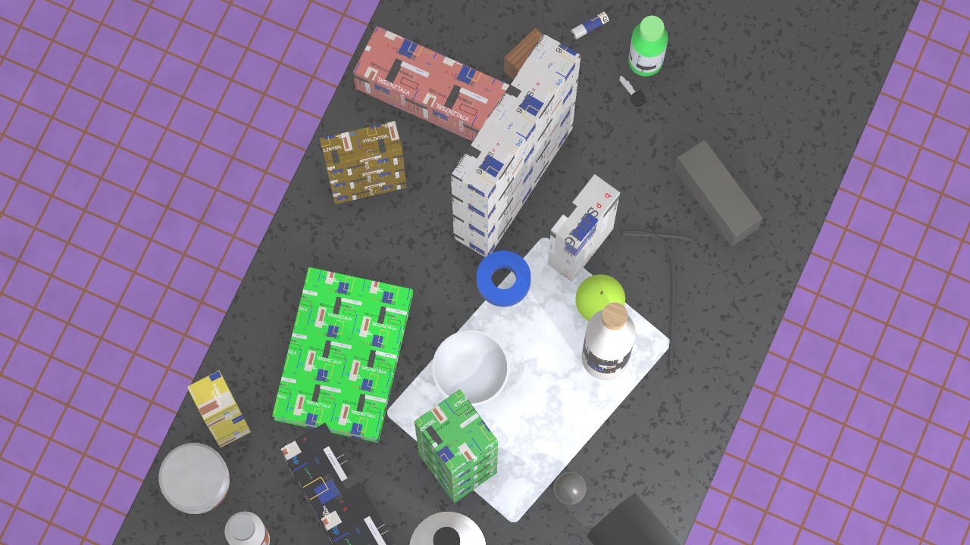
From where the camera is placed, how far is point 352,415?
298.7 centimetres

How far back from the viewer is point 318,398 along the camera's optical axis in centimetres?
299.2

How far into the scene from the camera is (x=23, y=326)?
12.604 feet

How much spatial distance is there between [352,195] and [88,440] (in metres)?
0.939

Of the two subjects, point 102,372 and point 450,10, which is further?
point 102,372

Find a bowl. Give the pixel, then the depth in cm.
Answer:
(470, 366), 302.4 cm

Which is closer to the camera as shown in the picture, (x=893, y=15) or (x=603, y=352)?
(x=603, y=352)

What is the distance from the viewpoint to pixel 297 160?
3911mm

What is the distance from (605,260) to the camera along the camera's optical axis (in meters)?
3.063

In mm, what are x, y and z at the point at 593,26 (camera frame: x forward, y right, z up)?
(3129, 142, 321)

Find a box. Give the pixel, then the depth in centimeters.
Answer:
[218,409], 282.5 centimeters

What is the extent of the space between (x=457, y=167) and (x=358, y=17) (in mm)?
1230

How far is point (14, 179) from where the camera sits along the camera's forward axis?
12.806 ft

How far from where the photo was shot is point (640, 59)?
306.8 cm

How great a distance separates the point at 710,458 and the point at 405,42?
0.654m

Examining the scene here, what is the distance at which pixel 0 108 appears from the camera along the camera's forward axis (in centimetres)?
393.3

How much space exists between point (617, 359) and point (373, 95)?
496 millimetres

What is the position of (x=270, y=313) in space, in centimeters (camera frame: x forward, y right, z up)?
(304.5, -27.3, -5.2)

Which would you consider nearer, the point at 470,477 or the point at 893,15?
the point at 470,477
